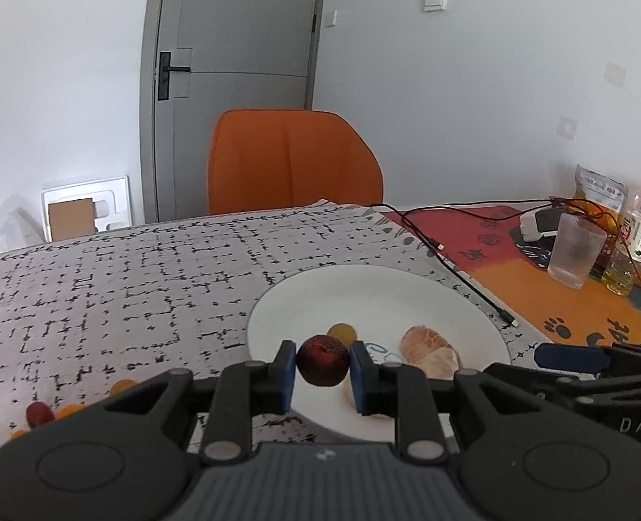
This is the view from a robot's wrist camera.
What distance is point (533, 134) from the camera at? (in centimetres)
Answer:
74 cm
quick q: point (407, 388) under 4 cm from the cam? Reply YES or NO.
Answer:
NO
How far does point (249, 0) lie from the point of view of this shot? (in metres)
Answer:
1.31 m
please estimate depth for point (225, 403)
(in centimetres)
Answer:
8 cm
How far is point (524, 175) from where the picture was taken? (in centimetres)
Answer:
79 cm
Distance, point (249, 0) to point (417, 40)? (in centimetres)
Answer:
89 cm
